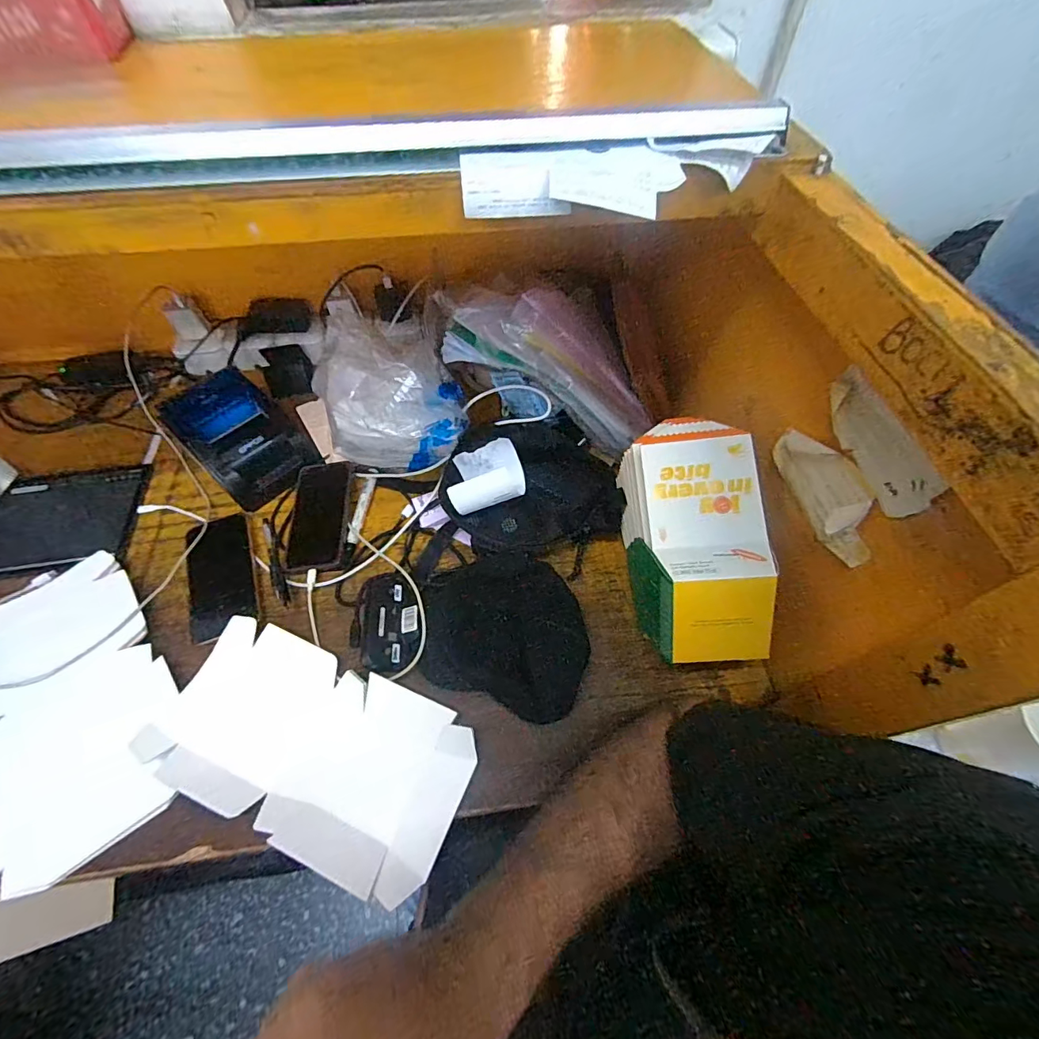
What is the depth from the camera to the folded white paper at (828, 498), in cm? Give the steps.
Edges: (788, 431), (866, 563)
Physical size parallel to the image plane ≈ 13.3 cm
Apparent size = sqrt((866 - 788)^2 + (563 - 431)^2) = 153 px
Focal length ≈ 470 px
Distance = focal length * physical size / apparent size = 470 * 13.3 / 153 = 40.9 cm
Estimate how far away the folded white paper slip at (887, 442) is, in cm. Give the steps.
Edges: (837, 378), (923, 512)
Physical size parallel to the image plane ≈ 11.9 cm
Apparent size = sqrt((923 - 837)^2 + (512 - 378)^2) = 159 px
Distance = focal length * physical size / apparent size = 470 * 11.9 / 159 = 35.2 cm
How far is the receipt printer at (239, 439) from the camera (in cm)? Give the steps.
Edges: (192, 384), (290, 488)
Physical size parallel to the image plane ≈ 20.0 cm
Apparent size = sqrt((290 - 192)^2 + (488 - 384)^2) = 143 px
Distance = focal length * physical size / apparent size = 470 * 20.0 / 143 = 65.7 cm
